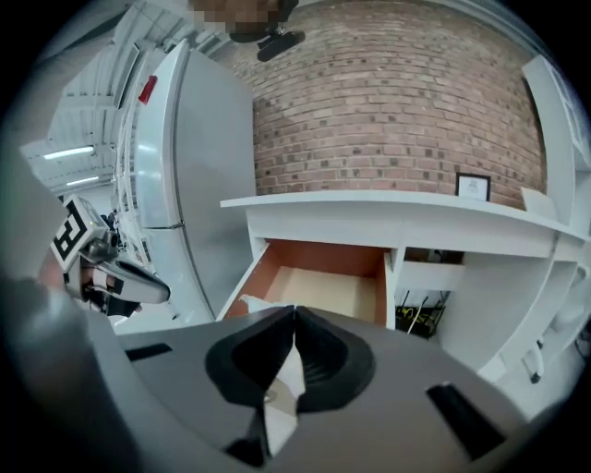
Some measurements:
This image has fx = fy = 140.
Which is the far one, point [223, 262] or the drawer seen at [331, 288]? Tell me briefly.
It's point [223, 262].

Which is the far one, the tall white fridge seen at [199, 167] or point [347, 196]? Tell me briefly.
It's the tall white fridge seen at [199, 167].

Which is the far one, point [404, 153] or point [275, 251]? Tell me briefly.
It's point [404, 153].

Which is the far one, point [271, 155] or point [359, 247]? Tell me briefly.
It's point [271, 155].

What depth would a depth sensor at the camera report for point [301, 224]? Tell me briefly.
Depth: 26.3 cm.

